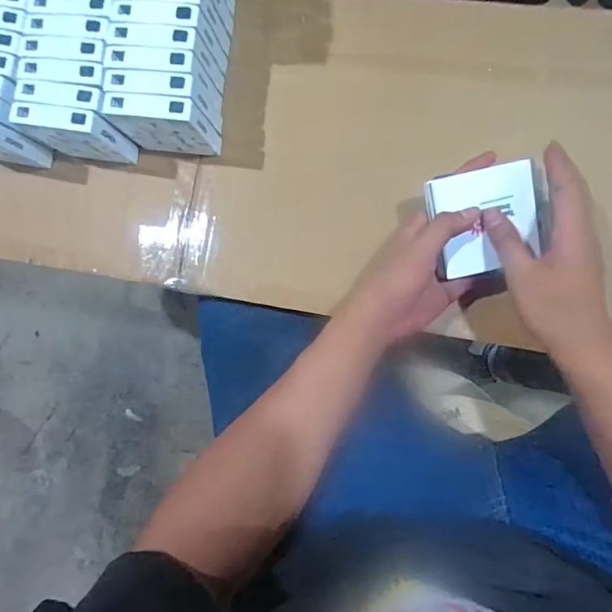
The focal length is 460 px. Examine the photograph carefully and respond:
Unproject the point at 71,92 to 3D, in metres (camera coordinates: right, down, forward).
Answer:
(-0.216, -0.197, 0.423)

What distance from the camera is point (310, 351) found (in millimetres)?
408

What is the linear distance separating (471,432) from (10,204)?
0.588 meters

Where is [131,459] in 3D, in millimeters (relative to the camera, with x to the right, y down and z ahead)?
(-487, 428, 1281)

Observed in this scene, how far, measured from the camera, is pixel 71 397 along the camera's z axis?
1310 mm

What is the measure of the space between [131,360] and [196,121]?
99.5 centimetres

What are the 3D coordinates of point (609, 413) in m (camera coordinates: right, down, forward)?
(0.223, 0.079, 0.338)

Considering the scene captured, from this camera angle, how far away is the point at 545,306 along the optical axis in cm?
35.4

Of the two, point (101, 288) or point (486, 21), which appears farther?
point (101, 288)

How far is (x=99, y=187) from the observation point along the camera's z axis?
0.512m

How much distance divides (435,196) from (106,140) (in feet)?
1.046

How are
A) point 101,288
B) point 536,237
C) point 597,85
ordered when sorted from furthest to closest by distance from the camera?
point 101,288
point 597,85
point 536,237

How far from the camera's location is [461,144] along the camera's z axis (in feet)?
1.621

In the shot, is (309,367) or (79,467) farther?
(79,467)

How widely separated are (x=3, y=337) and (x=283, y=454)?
50.64 inches

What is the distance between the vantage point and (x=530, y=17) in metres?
0.441

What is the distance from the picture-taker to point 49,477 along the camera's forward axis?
131.7 cm

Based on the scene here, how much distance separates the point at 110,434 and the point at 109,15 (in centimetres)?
112.6

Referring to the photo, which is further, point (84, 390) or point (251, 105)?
point (84, 390)

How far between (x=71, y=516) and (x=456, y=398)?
1.244 meters

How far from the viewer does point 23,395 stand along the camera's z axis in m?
1.318

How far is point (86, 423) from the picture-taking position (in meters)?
1.301

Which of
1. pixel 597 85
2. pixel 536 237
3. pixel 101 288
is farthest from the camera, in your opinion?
pixel 101 288
